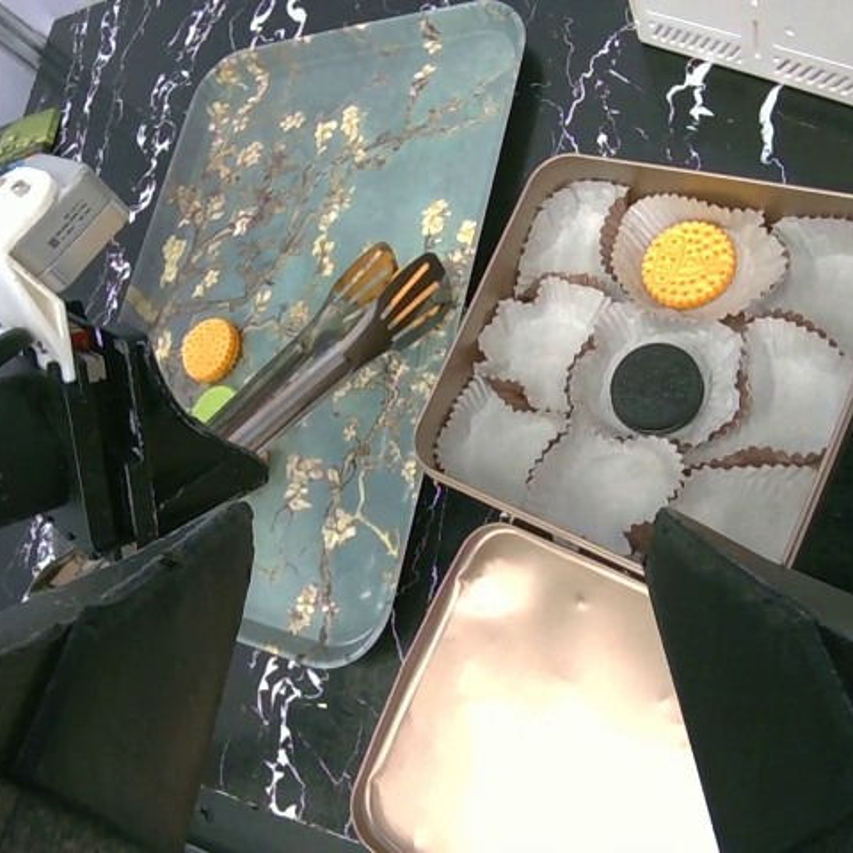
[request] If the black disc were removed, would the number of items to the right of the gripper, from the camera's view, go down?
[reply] Yes.
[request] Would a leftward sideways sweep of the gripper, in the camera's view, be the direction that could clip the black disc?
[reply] No.
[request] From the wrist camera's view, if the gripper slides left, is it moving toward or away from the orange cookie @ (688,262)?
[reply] Away from.
